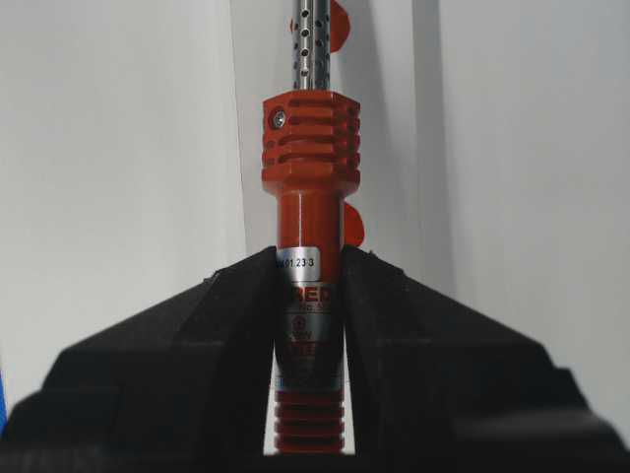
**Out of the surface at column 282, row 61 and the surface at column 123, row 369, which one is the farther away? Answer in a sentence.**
That would be the surface at column 282, row 61.

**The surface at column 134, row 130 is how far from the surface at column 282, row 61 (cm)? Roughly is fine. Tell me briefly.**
Around 5cm.

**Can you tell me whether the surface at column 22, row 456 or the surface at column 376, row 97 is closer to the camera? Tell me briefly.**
the surface at column 22, row 456

